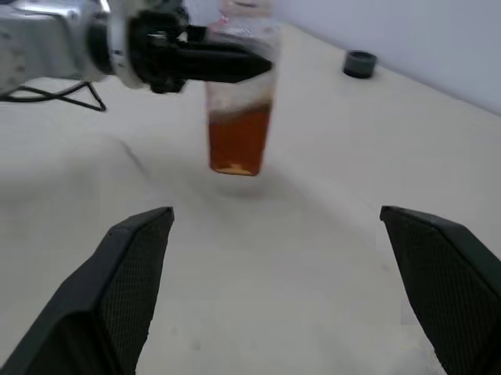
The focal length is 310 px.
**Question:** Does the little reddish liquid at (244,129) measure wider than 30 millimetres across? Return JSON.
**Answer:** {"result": true}

